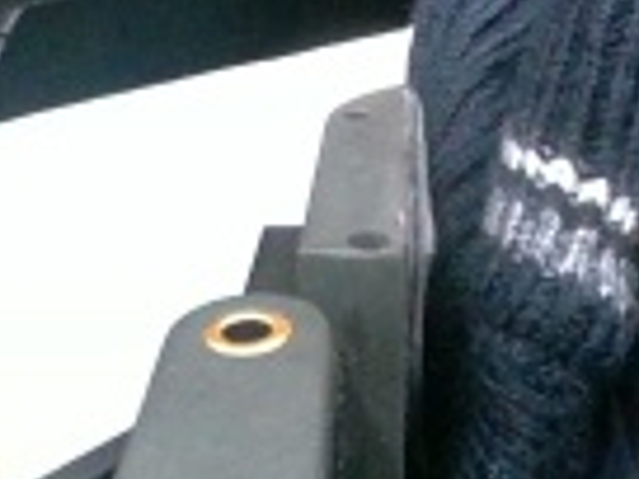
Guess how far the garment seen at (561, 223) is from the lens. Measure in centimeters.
It's roughly 8.7 cm from the lens.
